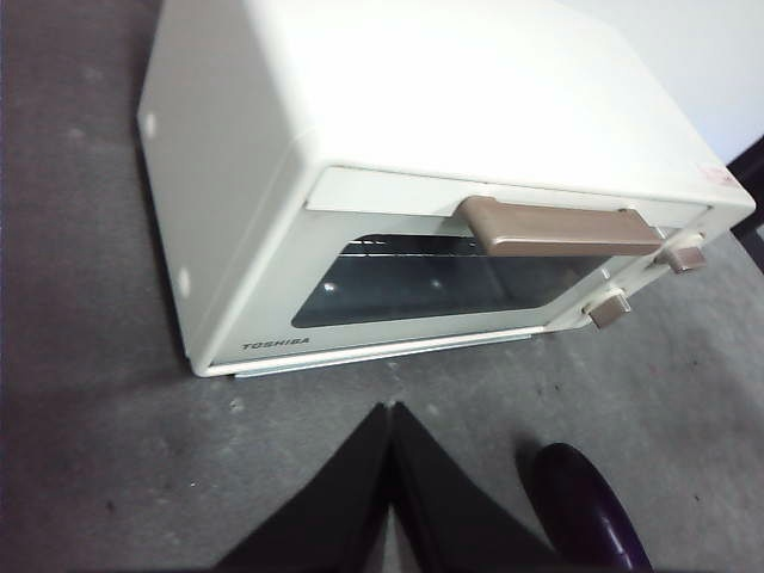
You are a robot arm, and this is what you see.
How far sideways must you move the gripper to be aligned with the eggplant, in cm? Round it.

right: 13 cm

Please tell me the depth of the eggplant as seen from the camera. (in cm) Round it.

36 cm

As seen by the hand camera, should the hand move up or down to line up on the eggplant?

down

